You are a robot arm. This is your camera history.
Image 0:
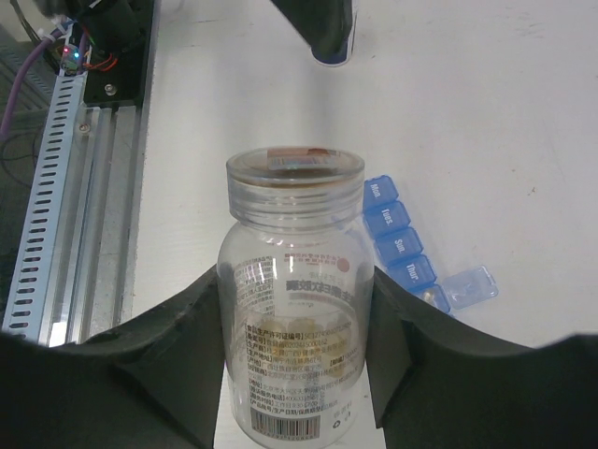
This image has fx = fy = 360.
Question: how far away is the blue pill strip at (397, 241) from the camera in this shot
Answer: about 33.5 centimeters

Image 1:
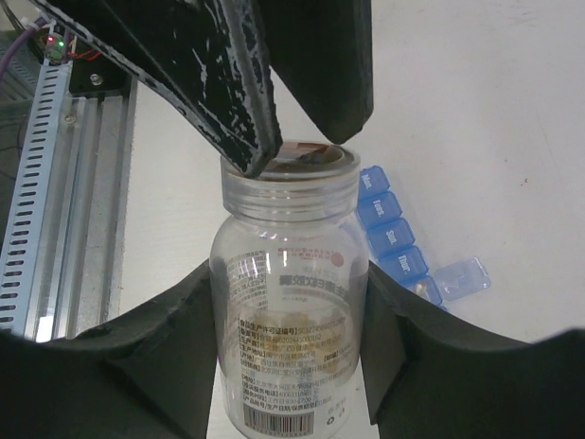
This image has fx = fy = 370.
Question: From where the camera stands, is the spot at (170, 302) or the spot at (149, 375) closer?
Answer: the spot at (149, 375)

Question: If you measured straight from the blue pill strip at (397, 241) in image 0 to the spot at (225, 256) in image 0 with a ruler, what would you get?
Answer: about 25.2 centimeters

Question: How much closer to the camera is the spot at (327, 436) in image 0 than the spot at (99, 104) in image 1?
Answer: 31.2 centimeters

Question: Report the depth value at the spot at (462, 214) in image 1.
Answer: about 36.1 centimeters

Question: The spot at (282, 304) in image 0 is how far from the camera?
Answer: about 9.9 centimeters

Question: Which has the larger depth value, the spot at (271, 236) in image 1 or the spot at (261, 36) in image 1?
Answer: the spot at (271, 236) in image 1

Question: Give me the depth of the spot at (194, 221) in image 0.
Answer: about 37.5 centimeters

